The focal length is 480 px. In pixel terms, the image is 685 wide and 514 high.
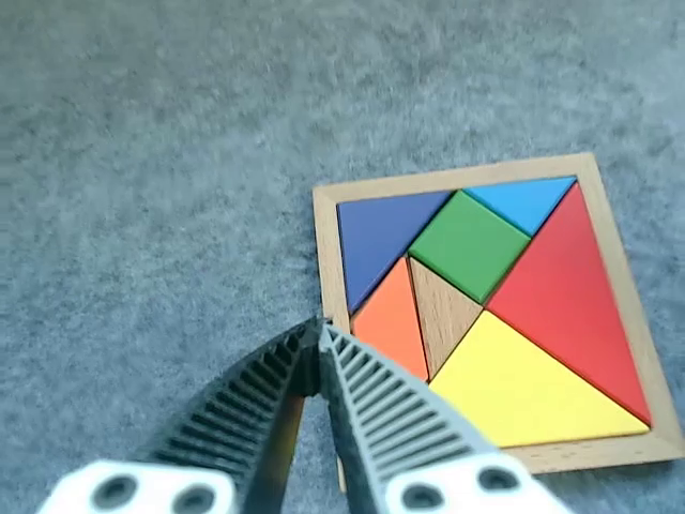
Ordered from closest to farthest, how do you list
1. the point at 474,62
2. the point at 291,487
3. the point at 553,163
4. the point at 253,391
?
1. the point at 253,391
2. the point at 291,487
3. the point at 553,163
4. the point at 474,62

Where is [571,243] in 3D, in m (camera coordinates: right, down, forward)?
(0.091, -0.006, 0.192)

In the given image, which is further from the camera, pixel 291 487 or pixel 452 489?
pixel 291 487

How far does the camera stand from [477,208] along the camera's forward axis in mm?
199

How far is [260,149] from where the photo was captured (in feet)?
0.745

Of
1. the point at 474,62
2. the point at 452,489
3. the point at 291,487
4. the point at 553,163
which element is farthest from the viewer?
the point at 474,62

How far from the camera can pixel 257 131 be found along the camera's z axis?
0.230m

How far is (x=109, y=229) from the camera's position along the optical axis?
217mm

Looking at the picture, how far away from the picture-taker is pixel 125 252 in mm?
213

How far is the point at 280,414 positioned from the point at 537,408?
111 millimetres

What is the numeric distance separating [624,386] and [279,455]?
0.136m

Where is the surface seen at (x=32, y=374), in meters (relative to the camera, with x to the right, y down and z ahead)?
(-0.126, 0.047, 0.197)

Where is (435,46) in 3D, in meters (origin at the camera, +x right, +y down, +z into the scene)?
(0.046, -0.105, 0.240)

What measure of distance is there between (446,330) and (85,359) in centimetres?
14.6

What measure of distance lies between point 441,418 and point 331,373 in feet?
0.098

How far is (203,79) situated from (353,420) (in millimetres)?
207

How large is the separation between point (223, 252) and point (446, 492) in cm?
15.9

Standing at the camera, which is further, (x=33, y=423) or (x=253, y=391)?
(x=33, y=423)

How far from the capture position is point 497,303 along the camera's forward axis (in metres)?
0.185

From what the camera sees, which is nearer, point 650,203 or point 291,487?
point 291,487

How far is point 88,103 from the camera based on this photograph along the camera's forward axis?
0.243 m

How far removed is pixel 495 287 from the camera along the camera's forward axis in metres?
0.187

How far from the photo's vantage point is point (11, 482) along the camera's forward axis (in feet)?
0.601
